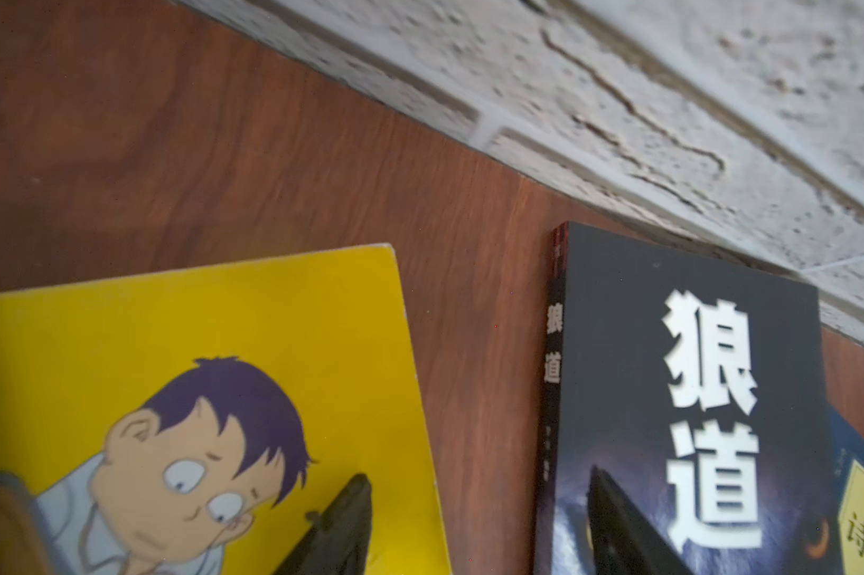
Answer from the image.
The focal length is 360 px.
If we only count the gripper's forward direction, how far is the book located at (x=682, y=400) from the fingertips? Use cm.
Close to 5.3 cm.
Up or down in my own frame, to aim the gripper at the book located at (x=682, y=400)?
In the gripper frame, pointing straight at the book located at (x=682, y=400) requires the gripper to move down.
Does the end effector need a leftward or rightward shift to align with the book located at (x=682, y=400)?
Right.
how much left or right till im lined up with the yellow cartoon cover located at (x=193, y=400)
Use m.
For the yellow cartoon cover located at (x=193, y=400): 0.067 m to the left.
